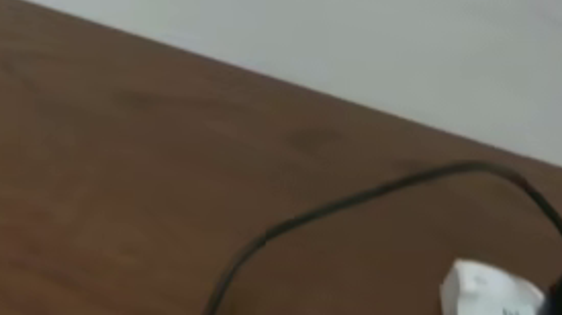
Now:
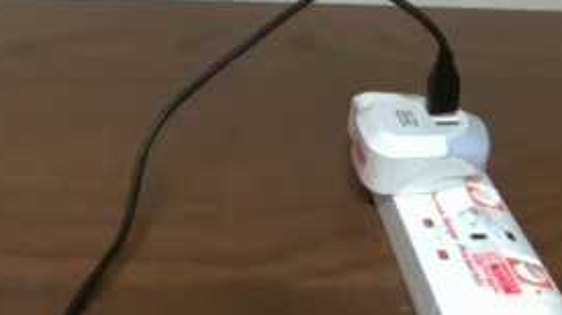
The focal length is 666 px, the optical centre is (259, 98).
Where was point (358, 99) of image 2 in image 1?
[463, 271]
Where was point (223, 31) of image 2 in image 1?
[340, 137]
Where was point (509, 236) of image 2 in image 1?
out of view
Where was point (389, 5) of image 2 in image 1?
[512, 151]
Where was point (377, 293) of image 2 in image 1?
out of view
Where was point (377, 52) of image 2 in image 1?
[489, 205]
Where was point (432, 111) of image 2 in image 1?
out of view
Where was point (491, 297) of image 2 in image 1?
out of view
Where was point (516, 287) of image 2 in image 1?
out of view
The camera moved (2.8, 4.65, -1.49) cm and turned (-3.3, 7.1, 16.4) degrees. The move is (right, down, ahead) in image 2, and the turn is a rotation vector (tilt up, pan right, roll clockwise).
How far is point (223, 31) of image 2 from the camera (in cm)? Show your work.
Same point in image 1: (340, 137)
Lens distortion: small
With the camera's turn undone = (340, 137) rotated by (3.3, -7.1, -16.4) degrees = (260, 86)
Shift in y = 86 - 31 = 55 px
Pixels from centre = 86 - 98 = -12 px
Depth = (focal length * move down - pixels from centre * move ahead) / shift = (666 * 4.65 - (-12) * (-1.49)) / 55 = (3096.9 - 17.88) / 55 = 3079.02 / 55 = 56.0 cm
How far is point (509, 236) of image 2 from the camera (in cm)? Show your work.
Same point in image 1: out of view, so can't triangulate
Depth by eye ≈ 33.1 cm
